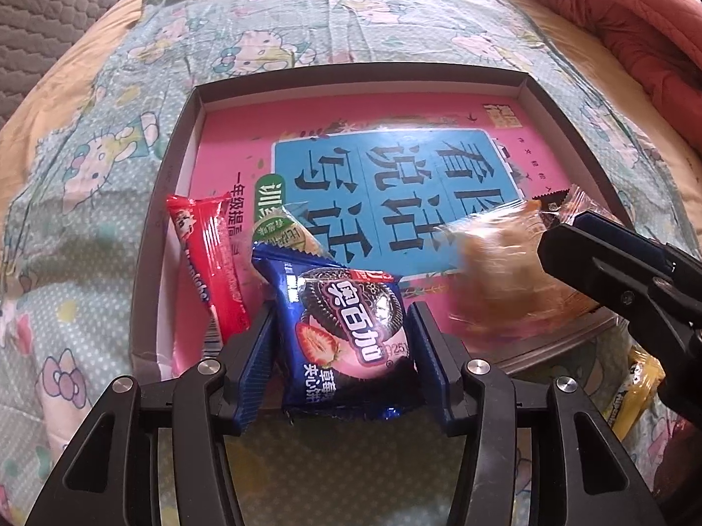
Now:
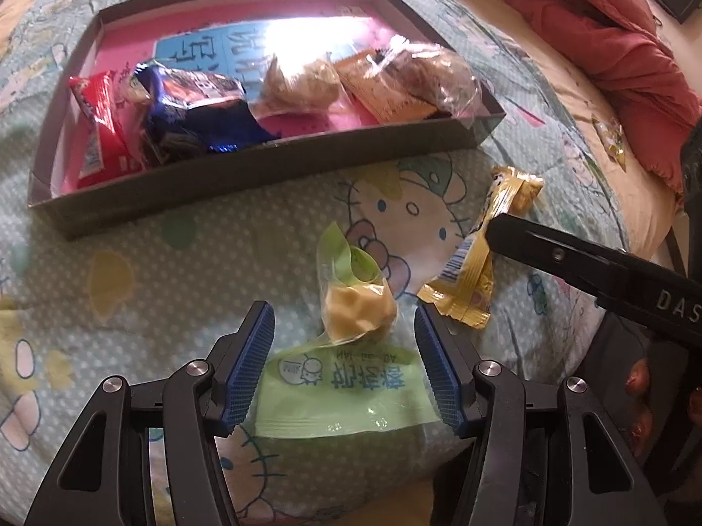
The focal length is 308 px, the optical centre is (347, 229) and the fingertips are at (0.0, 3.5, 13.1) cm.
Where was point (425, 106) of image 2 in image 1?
[592, 297]
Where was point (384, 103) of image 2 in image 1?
[557, 294]
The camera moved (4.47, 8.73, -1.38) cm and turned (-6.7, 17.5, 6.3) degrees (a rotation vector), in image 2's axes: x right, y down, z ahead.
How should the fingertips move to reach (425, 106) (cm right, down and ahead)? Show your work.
Same point in image 1: (592, 297)
Lens distortion: too large to triangulate
Estimated depth ~ 18.3 cm
Right of the camera ~ 5.0 cm
Down from the camera ~ -7.9 cm
Offset = (right, down, depth) - fingertips = (5.0, -7.9, 18.3) - (0.0, 3.5, 13.1) = (5.0, -11.4, 5.2) cm
Between the fingers? no
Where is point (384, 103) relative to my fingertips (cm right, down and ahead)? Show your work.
Same point in image 1: (557, 294)
Lens distortion: too large to triangulate
Estimated depth ~ 18.3 cm
Right of the camera ~ 2.4 cm
Down from the camera ~ -8.0 cm
Offset = (right, down, depth) - fingertips = (2.4, -8.0, 18.3) - (0.0, 3.5, 13.1) = (2.4, -11.5, 5.2) cm
Between the fingers? no
